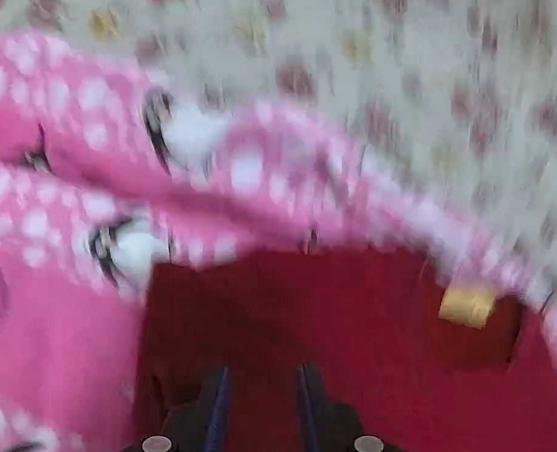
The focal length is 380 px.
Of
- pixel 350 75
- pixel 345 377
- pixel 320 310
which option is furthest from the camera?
pixel 350 75

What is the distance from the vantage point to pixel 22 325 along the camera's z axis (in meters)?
0.126

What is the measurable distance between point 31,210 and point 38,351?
0.284ft

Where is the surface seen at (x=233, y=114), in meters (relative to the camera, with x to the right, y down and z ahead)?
(-0.023, -0.058, 0.187)

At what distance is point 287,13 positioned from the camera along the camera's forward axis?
8.79 inches

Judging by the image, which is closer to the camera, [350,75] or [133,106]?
[133,106]

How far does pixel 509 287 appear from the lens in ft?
0.812

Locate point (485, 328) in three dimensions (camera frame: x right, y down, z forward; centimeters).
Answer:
(15.0, 6.8, 23.3)

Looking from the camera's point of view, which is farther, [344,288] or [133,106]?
[344,288]

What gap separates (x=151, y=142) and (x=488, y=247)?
22.7 centimetres

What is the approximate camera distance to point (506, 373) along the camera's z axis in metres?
0.230

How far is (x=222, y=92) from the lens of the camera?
21.4 cm

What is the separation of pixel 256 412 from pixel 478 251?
18.5cm

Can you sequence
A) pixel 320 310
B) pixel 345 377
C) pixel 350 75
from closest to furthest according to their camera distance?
pixel 345 377
pixel 320 310
pixel 350 75

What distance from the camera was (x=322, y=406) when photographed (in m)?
0.099

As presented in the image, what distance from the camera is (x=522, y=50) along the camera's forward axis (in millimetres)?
255

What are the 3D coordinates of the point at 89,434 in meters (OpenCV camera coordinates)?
(-0.069, 0.073, 0.107)

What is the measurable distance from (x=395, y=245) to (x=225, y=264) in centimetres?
10.8

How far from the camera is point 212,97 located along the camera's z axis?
0.652ft

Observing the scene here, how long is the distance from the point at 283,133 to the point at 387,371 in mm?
144

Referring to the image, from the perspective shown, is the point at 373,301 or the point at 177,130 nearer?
the point at 177,130

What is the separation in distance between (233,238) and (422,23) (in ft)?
0.710

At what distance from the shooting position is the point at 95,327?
0.469ft
